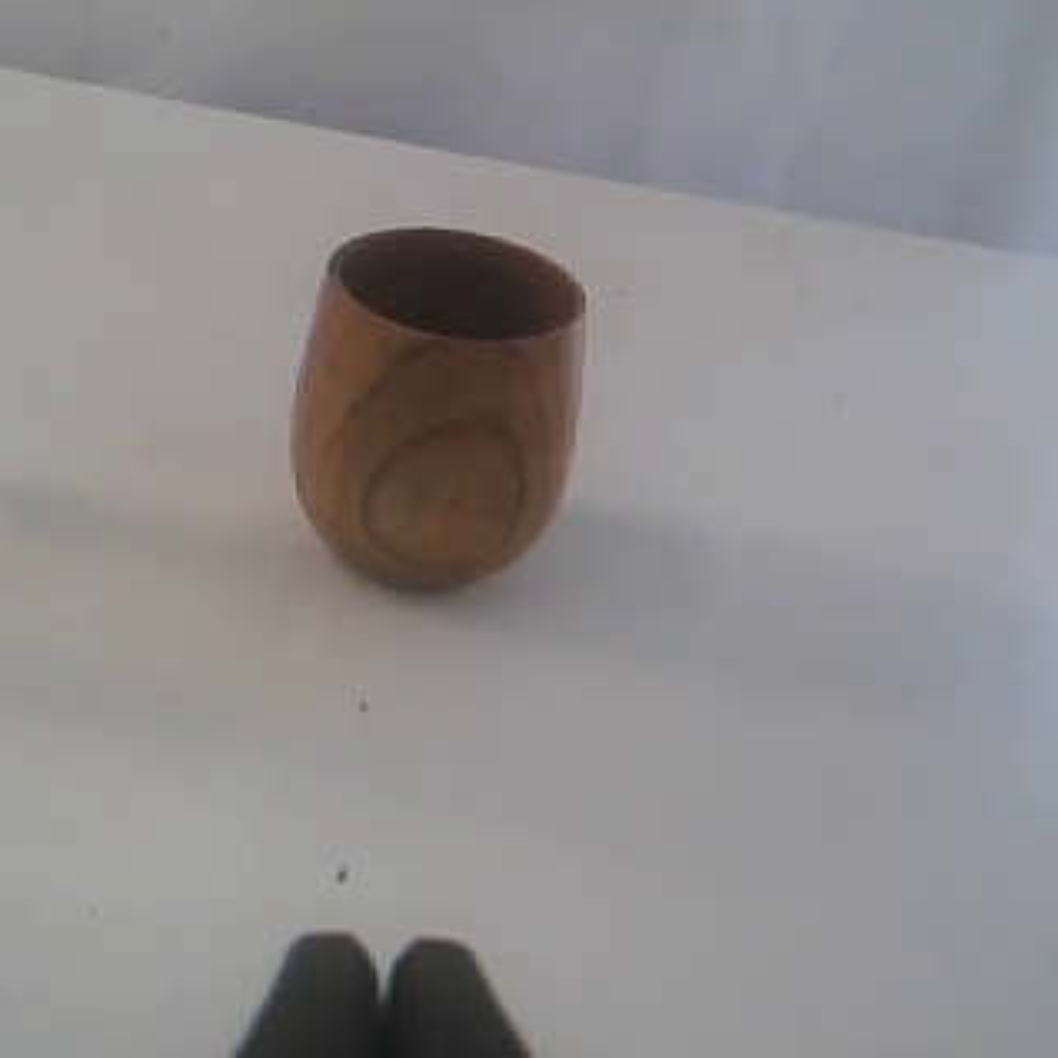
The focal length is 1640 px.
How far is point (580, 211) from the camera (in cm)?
68.5
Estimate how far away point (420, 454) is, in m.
0.40
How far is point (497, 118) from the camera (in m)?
0.74
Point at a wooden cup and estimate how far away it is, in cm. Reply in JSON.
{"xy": [440, 407], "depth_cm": 38.8}
